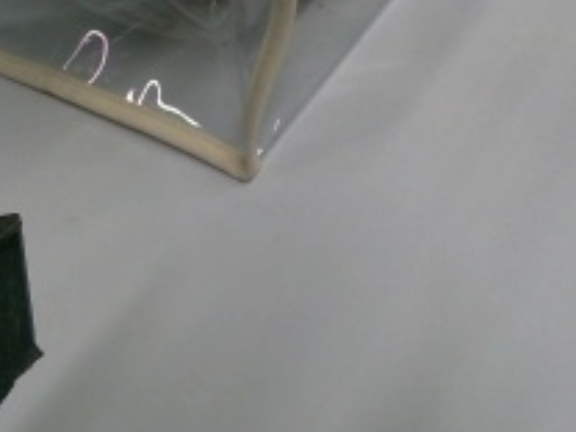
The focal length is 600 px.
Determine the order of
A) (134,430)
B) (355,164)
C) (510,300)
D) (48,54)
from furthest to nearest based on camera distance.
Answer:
(48,54)
(355,164)
(510,300)
(134,430)

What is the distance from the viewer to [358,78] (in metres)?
0.292

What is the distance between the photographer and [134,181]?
25.0 cm

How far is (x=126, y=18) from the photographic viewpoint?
1.036 feet

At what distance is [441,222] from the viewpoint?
243 millimetres

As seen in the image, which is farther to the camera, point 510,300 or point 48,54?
point 48,54

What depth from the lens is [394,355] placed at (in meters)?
0.209

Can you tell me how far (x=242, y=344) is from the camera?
0.684 feet

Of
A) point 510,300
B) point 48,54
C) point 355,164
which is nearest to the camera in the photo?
point 510,300

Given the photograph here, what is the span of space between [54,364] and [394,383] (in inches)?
4.50

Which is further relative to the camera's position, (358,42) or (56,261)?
(358,42)

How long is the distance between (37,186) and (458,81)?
0.200m

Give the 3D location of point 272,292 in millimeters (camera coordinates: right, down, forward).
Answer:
(-6, 28, 221)

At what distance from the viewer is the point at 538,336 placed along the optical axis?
0.706 ft

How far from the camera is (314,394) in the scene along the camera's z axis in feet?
0.654

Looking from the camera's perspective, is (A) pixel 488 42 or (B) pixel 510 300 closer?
(B) pixel 510 300

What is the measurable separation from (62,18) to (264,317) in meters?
0.207

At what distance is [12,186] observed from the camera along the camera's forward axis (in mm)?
245

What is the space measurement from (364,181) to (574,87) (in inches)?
4.85

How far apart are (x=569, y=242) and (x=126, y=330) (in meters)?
0.172

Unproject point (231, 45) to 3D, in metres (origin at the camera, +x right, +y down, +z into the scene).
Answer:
(-0.029, -0.087, 0.303)

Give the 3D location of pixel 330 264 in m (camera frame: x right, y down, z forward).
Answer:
(0.016, 0.018, 0.230)

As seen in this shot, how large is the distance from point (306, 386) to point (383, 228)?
7.2 centimetres
